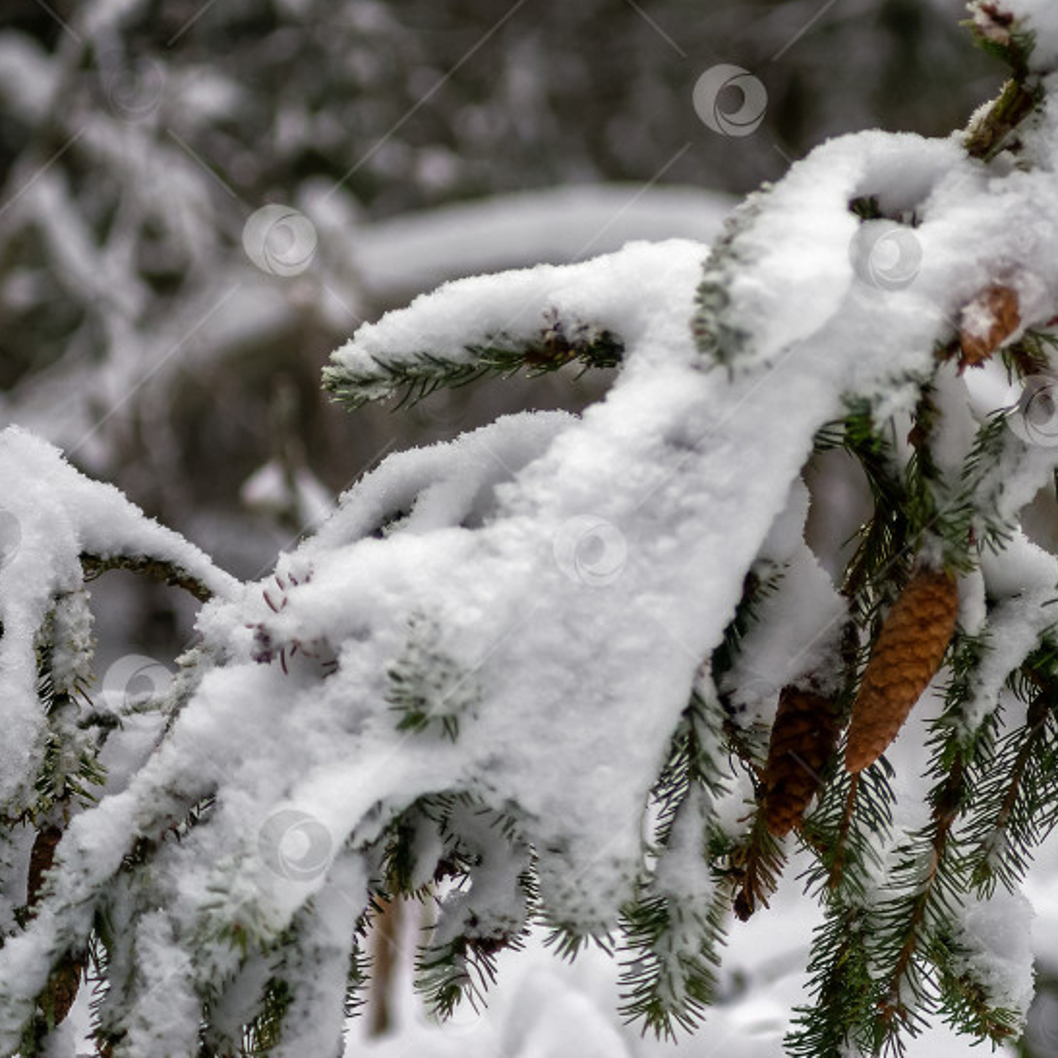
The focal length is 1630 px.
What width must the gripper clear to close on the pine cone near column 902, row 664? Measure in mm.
Something like 33 mm.
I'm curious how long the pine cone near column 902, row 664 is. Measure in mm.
My estimate is 113 mm.
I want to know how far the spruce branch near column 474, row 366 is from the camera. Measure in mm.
About 933 mm from the camera.
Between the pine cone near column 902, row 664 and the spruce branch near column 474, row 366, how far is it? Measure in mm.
Straight line: 298 mm.
